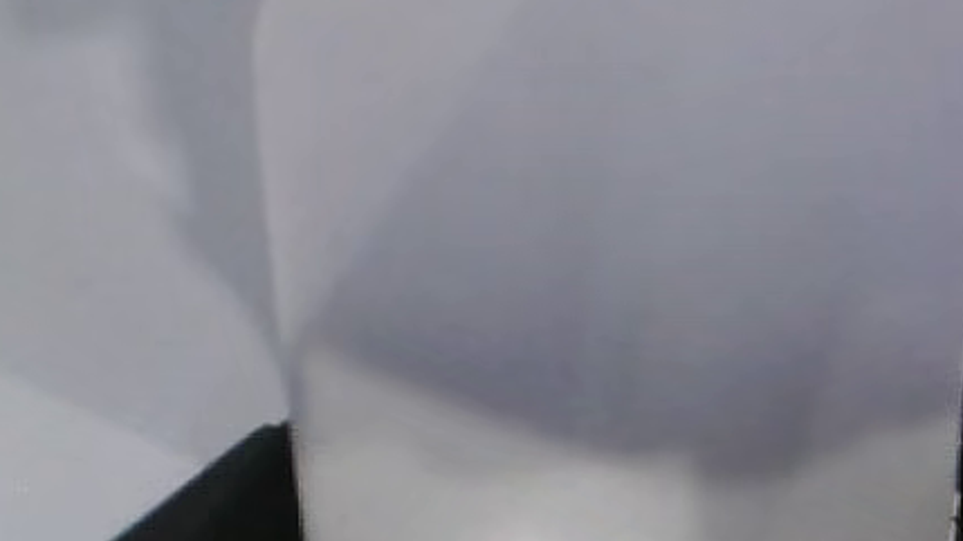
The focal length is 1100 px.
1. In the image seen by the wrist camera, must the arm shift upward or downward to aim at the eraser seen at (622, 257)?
Up.
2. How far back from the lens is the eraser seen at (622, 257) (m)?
Around 0.101 meters.
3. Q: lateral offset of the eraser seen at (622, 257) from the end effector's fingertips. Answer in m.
Left 0.001 meters.
